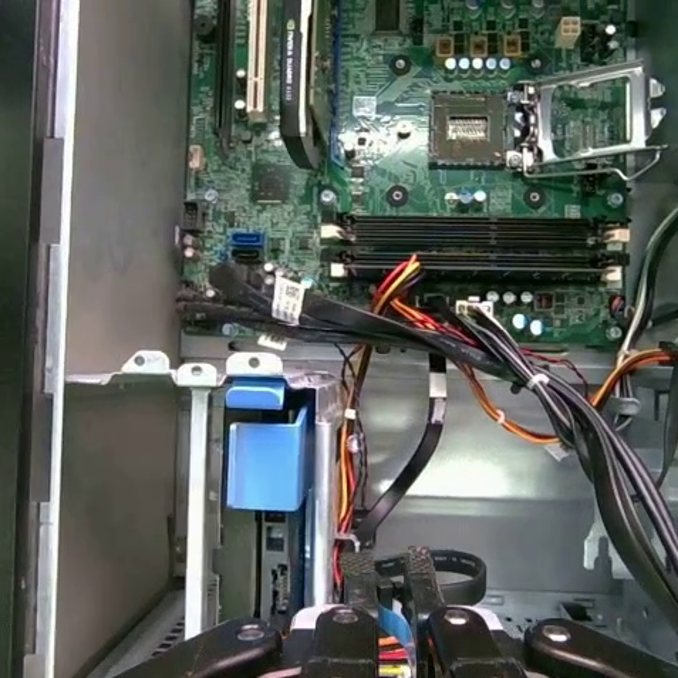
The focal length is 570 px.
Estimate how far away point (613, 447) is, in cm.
22.9
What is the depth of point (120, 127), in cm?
24.0
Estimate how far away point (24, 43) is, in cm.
16.2
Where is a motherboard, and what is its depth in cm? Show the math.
Position in the image: (360, 127)
Endpoints: (188, 174), (610, 174)
Apparent size = 610 - 188 = 422 px
Actual size ≈ 23.1 cm
Distance = focal length × actual size / apparent size = 570 × 23.1 / 422 = 31.2 cm
